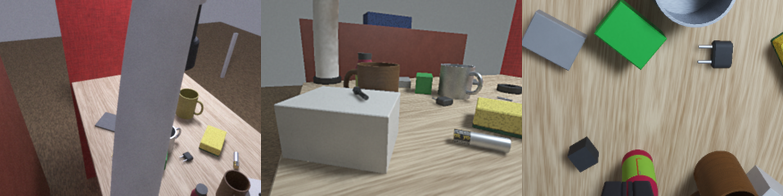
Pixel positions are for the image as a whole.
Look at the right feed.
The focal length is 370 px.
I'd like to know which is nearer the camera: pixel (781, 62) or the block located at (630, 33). block located at (630, 33)
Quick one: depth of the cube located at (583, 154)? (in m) 0.452
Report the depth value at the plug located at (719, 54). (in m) 0.435
